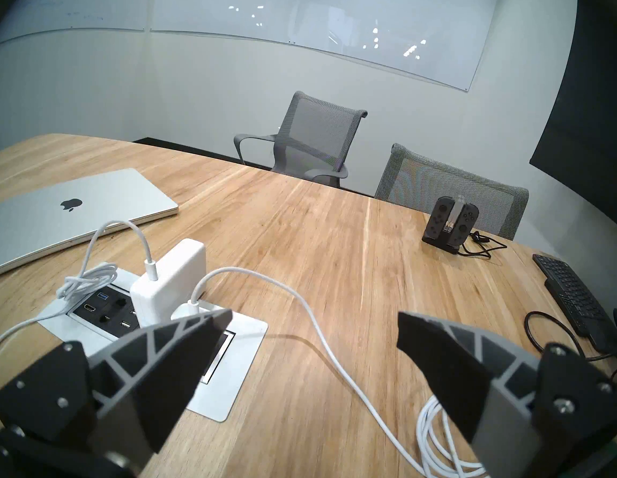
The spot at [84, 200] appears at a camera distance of 16.1 inches.
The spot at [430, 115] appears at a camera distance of 79.5 inches.
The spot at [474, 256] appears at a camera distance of 22.4 inches.
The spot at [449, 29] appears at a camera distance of 66.3 inches.
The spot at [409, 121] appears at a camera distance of 81.9 inches.
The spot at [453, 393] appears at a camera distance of 3.0 inches.
